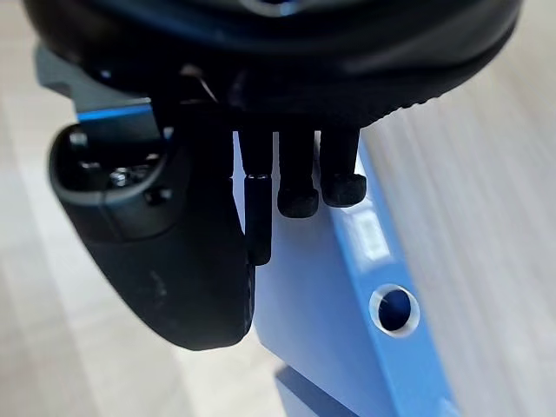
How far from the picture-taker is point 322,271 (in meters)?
0.144

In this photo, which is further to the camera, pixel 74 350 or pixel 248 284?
pixel 74 350

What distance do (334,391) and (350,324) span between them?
71mm

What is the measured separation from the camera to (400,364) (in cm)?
12.2

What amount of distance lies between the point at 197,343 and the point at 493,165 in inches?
5.43

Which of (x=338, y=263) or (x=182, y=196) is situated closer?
(x=182, y=196)

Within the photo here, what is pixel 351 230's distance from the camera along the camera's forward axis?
0.415 feet

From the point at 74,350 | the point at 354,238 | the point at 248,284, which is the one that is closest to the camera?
the point at 248,284

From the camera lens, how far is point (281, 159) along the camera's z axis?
11.9 centimetres

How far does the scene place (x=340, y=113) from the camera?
6.5 centimetres

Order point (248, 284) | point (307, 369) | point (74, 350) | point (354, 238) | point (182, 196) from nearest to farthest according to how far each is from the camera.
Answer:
point (182, 196) < point (248, 284) < point (354, 238) < point (307, 369) < point (74, 350)

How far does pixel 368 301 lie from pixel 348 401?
0.082 m

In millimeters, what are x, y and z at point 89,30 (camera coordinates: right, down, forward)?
(-29, -27, 39)

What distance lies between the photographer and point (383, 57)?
0.046 meters

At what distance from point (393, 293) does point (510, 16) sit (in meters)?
0.110

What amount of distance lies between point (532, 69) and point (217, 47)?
0.394ft

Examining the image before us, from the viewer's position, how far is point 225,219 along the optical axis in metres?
0.066

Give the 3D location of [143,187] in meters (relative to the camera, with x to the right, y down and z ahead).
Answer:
(-0.024, -0.004, 0.045)

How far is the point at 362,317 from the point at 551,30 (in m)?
0.133

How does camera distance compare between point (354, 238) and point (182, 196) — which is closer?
point (182, 196)

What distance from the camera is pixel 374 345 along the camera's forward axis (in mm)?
122

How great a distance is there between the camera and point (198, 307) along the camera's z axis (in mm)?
70

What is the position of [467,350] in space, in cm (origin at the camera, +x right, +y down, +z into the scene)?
(10.0, 7.6, 14.0)
